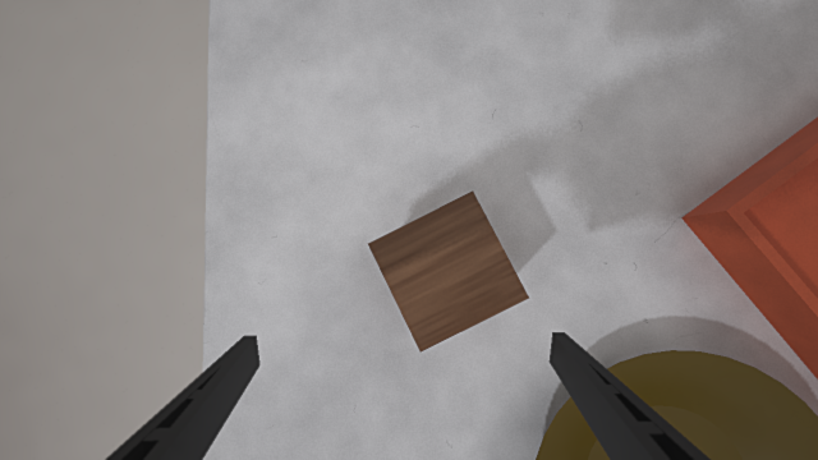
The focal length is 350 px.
[INFO] TCP lateral offset to point <517, 406>: right 2 in
[INFO] point <214, 446> forward distance from tips along the approach axis: 2 in
[INFO] lateral and vertical gripper move to point <431, 350>: right 1 in, down 2 in
[INFO] gripper approach offset of point <517, 406>: 2 in
[INFO] point <214, 446> side-to-side offset from the fingertips: left 4 in
[INFO] the block seen at <447, 271> L/R of the fingertips: right
